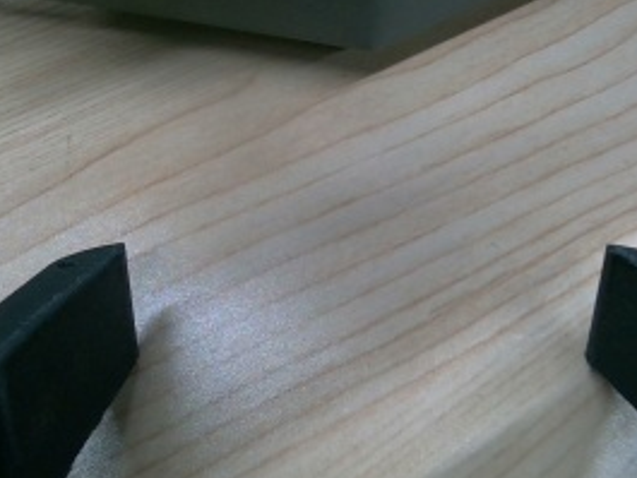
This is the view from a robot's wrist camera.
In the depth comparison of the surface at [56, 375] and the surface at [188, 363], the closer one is the surface at [56, 375].
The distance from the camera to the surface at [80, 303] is 7.6 cm.
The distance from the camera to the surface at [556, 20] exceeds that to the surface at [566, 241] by 3.4 cm.
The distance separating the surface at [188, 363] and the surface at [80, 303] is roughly 4.4 cm.
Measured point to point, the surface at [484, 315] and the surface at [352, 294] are 3.2 cm apart.
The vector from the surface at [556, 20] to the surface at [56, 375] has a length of 17.5 cm.
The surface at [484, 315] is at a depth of 12.7 cm.
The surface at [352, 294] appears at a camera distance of 12.7 cm.
